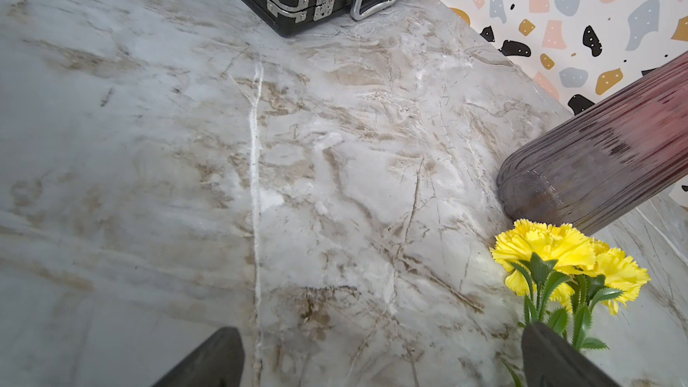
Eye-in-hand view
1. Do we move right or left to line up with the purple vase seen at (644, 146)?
right
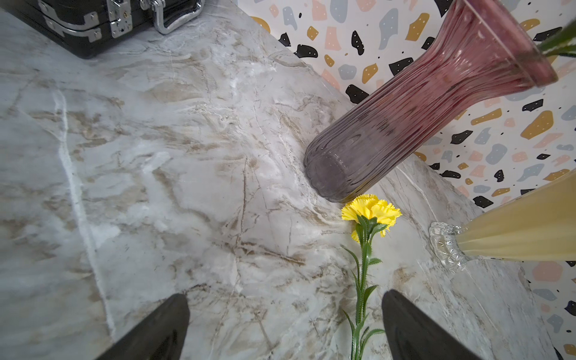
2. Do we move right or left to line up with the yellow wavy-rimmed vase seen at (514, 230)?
right
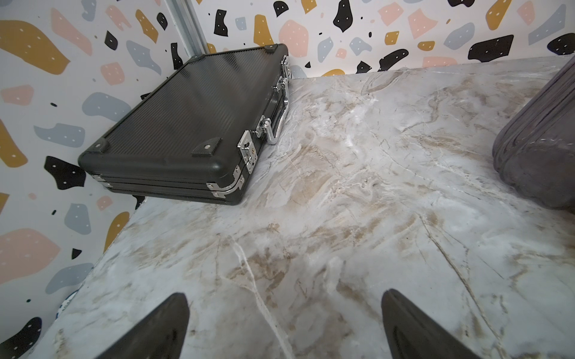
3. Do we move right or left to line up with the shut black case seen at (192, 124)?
left
